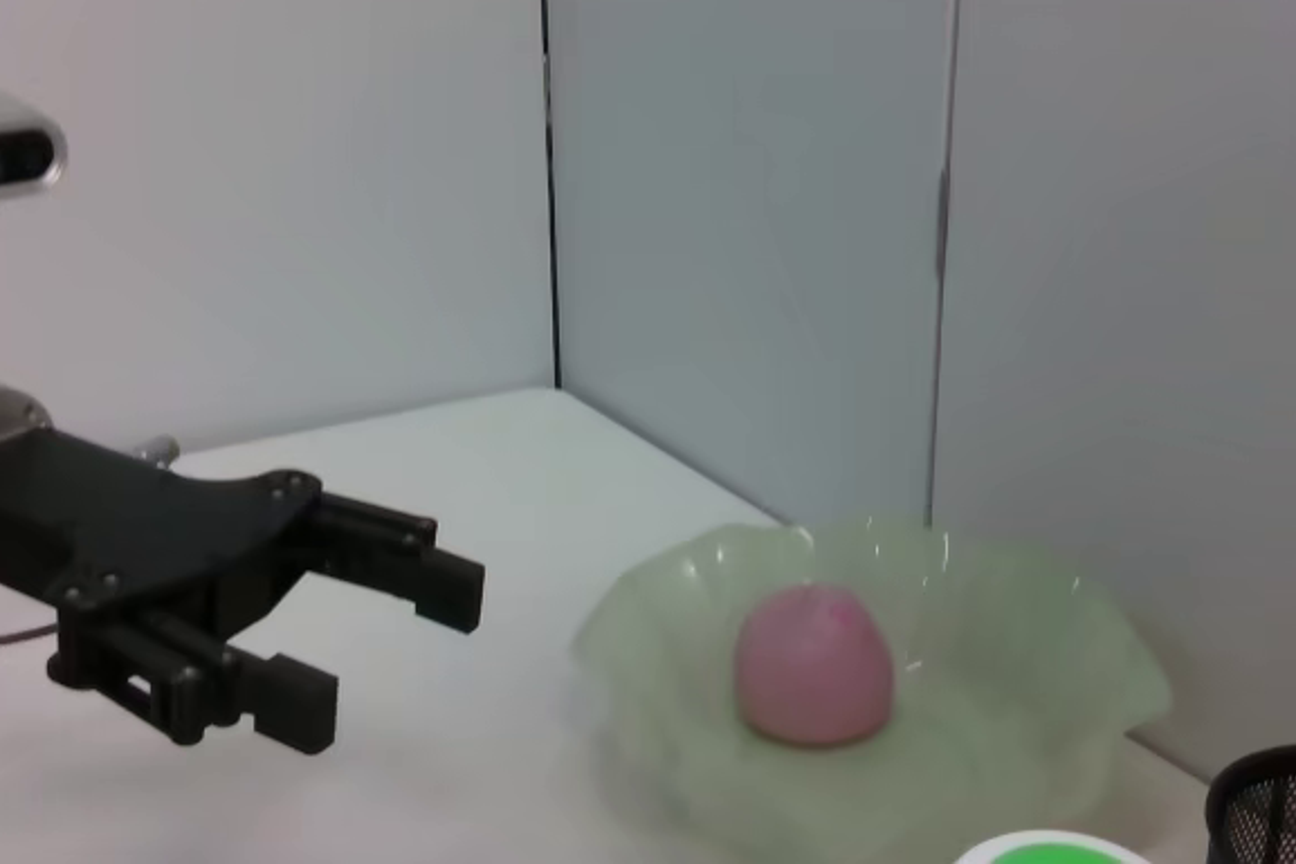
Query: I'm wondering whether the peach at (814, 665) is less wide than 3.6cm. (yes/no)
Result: no
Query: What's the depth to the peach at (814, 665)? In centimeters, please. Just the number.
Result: 52.9
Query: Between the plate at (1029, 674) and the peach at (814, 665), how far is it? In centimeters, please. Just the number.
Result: 9.0
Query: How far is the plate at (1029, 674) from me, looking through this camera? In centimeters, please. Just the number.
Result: 54.8
